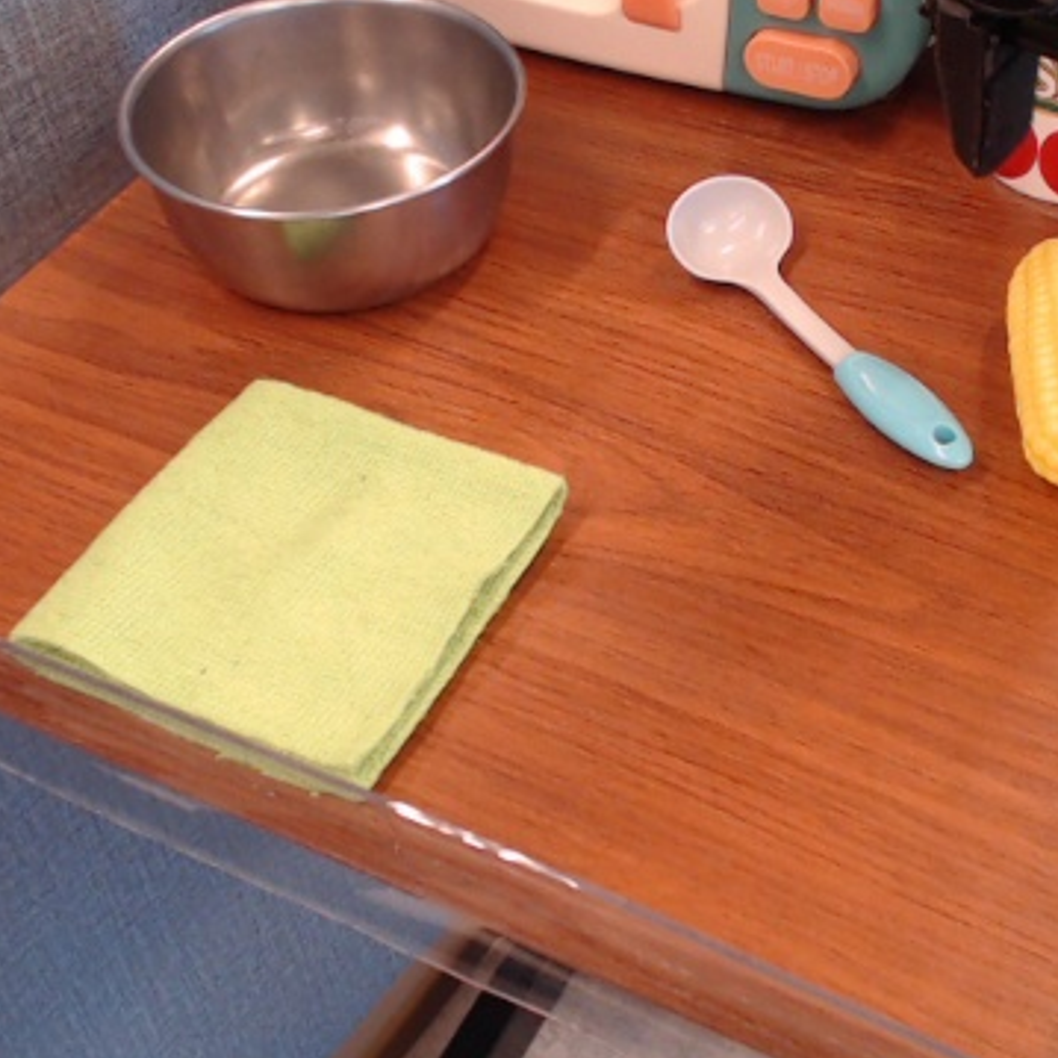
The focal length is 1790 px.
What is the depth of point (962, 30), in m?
0.444
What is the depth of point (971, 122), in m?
0.464
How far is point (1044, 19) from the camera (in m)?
0.438
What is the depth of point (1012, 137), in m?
0.481
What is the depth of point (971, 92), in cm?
45.6
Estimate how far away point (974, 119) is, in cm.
46.2
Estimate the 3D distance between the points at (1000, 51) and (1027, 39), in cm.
0.9
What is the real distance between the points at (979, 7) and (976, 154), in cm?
4.3
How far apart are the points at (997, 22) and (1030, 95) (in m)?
0.038
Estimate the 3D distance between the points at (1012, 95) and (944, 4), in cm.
3.8
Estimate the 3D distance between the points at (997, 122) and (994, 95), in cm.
1.0
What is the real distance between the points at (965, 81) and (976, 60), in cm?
0.8
